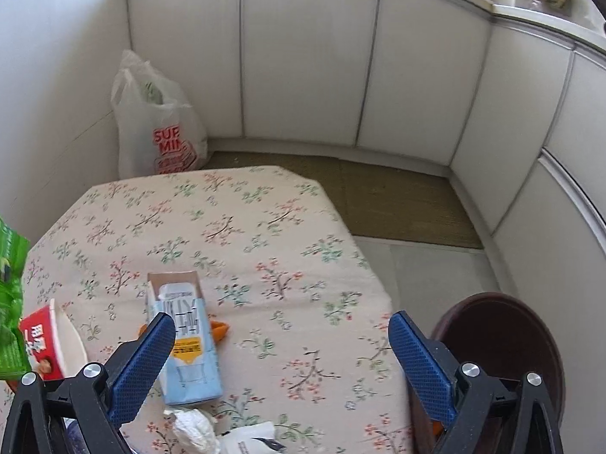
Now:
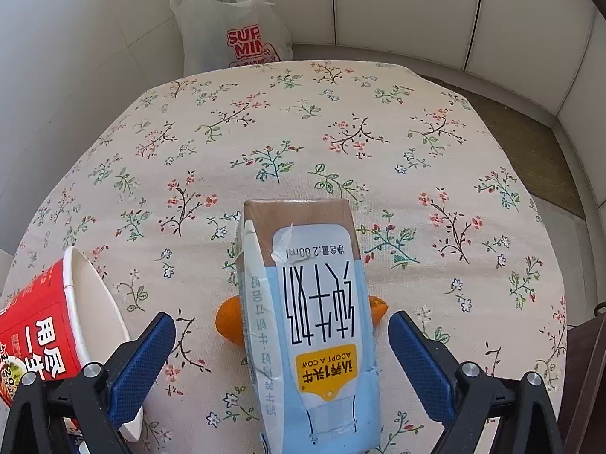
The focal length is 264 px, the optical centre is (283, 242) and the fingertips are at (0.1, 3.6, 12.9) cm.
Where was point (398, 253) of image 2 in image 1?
[238, 299]
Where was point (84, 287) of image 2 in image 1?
[60, 326]
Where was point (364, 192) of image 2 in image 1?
[222, 266]
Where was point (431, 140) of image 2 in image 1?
[274, 226]
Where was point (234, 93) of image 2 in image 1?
[151, 199]
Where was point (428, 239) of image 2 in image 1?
[259, 290]
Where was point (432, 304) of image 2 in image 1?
[261, 326]
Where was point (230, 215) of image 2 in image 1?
[147, 283]
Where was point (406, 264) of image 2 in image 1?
[242, 304]
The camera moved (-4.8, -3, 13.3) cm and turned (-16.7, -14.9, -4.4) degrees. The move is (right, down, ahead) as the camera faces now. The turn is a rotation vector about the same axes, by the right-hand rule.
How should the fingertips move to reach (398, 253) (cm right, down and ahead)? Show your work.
Match in image 1: (238, 299)
Lens distortion: too large to triangulate
Depth by eye ~ 15.6 cm
Right of the camera ~ 7.3 cm
Down from the camera ~ 0.7 cm
Offset = (right, down, depth) - fingertips = (7.3, 0.7, 15.6) - (0.1, 3.6, 12.9) = (7.2, -2.9, 2.7) cm
Is that point where the fingertips would close? no
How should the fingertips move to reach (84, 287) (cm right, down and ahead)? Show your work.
Match in image 1: (60, 326)
Lens distortion: too large to triangulate
Depth by eye ~ 17.4 cm
Right of the camera ~ -16.9 cm
Down from the camera ~ 3.7 cm
Offset = (right, down, depth) - fingertips = (-16.9, 3.7, 17.4) - (0.1, 3.6, 12.9) = (-17.0, 0.1, 4.5) cm
Is that point where the fingertips would close? no
